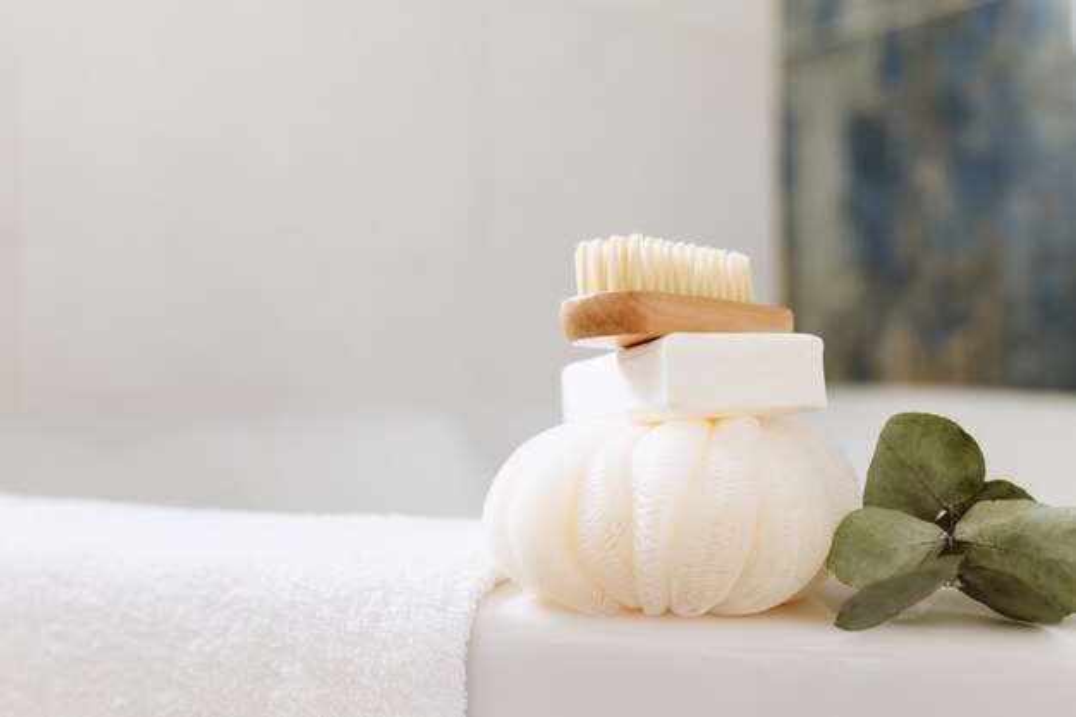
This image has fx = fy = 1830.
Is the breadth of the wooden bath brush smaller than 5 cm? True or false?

true

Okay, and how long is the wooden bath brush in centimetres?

8.4

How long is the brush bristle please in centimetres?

6.7

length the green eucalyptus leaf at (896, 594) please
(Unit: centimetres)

4.6

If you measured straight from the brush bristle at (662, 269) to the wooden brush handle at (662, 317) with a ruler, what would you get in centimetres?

5.3

